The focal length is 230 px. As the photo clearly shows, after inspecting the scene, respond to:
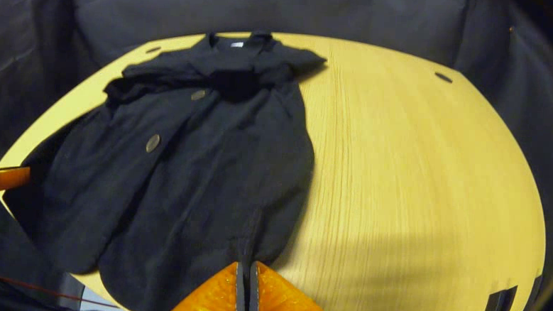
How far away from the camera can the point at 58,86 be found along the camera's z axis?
0.688 m

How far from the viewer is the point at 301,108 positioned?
34.1 centimetres

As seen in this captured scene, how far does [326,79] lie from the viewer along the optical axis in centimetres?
43.7

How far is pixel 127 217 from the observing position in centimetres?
19.6

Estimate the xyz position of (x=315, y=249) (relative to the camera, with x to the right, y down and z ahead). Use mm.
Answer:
(37, 91, 189)

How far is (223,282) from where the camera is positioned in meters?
0.105

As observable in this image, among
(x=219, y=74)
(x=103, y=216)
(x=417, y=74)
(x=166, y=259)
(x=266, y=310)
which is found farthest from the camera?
(x=417, y=74)

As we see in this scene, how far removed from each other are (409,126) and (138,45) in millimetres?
1043

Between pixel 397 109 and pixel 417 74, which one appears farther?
pixel 417 74

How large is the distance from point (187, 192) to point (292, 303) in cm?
17.2

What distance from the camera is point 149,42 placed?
0.782 meters

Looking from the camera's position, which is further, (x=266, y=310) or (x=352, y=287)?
(x=352, y=287)

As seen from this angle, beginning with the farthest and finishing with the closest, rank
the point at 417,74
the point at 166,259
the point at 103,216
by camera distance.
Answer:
the point at 417,74, the point at 103,216, the point at 166,259

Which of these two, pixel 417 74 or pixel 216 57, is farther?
pixel 417 74

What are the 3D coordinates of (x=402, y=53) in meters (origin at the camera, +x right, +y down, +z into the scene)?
(0.456, -0.425, 0.670)

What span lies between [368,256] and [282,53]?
453mm

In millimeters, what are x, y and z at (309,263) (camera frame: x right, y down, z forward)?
(31, 102, 178)

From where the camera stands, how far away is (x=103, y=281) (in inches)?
5.54

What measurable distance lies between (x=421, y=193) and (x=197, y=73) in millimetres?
393

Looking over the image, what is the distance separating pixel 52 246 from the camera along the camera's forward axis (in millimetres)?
157

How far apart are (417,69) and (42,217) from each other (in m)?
0.911

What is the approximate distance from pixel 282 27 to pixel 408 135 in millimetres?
633

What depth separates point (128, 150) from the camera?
268 mm
